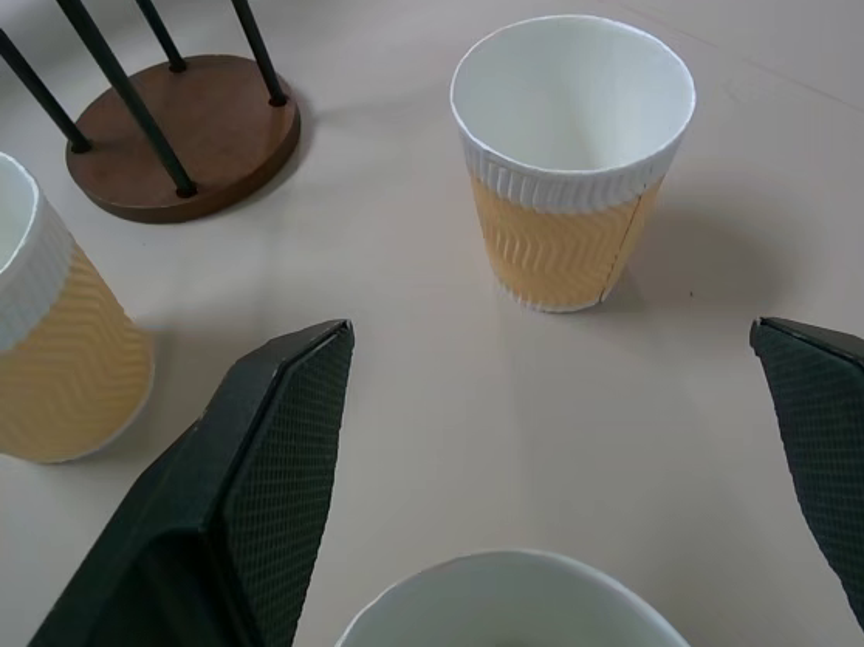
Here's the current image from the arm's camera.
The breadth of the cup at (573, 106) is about 2.6 in.
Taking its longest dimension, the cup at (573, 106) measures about 3.7 in.
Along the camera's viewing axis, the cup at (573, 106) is 8.6 in out.
